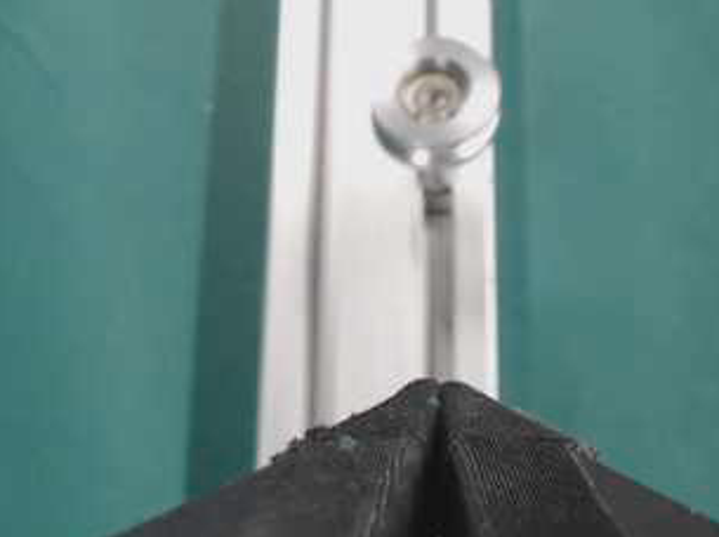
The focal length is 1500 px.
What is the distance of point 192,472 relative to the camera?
0.393 m

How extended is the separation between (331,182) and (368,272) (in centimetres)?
3.1

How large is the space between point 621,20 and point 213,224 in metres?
0.141

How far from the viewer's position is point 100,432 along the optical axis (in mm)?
404

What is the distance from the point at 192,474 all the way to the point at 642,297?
5.24 inches

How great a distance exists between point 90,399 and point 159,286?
0.126 ft

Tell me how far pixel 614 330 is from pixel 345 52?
0.119 meters

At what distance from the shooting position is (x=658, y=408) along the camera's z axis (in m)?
0.399

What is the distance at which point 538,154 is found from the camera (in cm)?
44.1

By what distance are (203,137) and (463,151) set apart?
94 millimetres

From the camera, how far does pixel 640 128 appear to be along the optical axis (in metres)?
0.444

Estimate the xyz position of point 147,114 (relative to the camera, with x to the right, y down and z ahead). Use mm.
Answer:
(-63, -46, 453)

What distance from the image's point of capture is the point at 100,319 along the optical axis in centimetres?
42.0

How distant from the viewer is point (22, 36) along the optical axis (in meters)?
0.470

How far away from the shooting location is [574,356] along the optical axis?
0.408m

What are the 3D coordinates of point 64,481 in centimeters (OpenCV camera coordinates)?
(-7.8, 5.6, 39.7)

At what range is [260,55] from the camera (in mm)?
462

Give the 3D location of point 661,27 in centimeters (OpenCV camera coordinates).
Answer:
(9.2, -7.4, 46.2)
